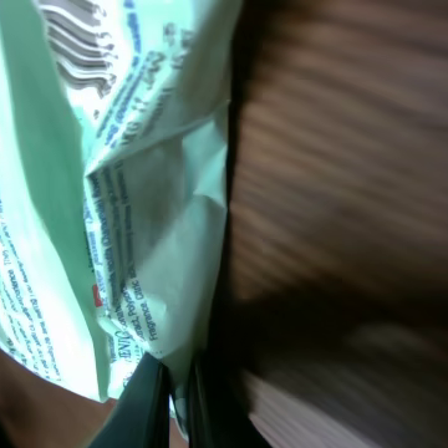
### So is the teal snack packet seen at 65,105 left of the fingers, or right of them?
left

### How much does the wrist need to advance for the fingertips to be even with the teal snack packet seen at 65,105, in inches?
0.4 inches

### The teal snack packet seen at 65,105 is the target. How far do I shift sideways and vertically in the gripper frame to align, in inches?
left 0.9 inches, then up 2.3 inches

